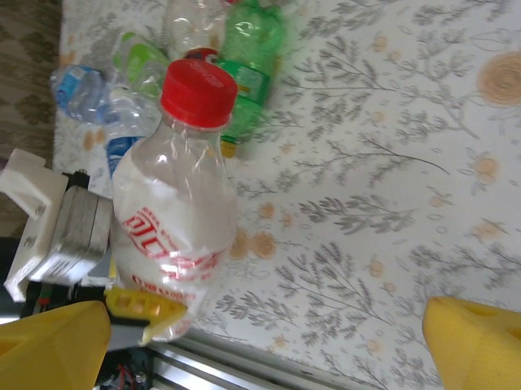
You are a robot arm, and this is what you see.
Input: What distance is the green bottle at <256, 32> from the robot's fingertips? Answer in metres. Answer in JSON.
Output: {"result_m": 0.292}
